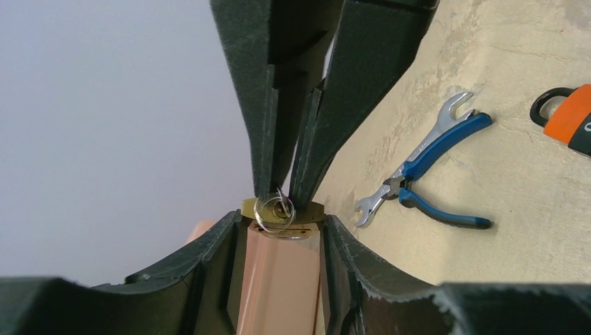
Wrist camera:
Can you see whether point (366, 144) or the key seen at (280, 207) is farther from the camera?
Point (366, 144) is the farther one.
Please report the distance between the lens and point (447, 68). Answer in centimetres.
Somewhere near 38 centimetres.
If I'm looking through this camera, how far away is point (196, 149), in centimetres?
I'd say 68 centimetres.
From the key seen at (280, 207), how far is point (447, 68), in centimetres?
It comes to 35 centimetres.
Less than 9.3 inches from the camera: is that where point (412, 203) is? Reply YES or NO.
NO
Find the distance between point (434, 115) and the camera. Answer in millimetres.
Somewhere near 374 millimetres.
